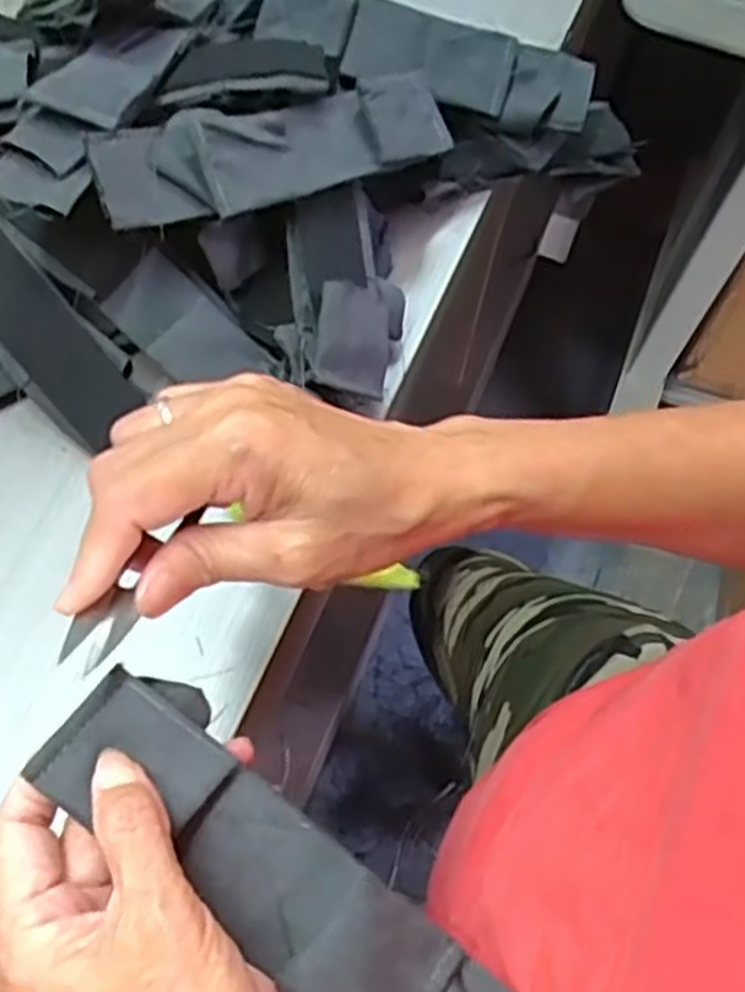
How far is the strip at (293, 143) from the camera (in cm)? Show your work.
Opposite edges: (95, 185), (448, 128)
Actual span ≈ 18.1 cm
Span in the image = √((448 − 95)² + (185 − 128)²) = 358 px
Focal length ≈ 860 px
Depth = focal length × actual span / span in the image = 860 × 18.1 / 358 = 43.5 cm
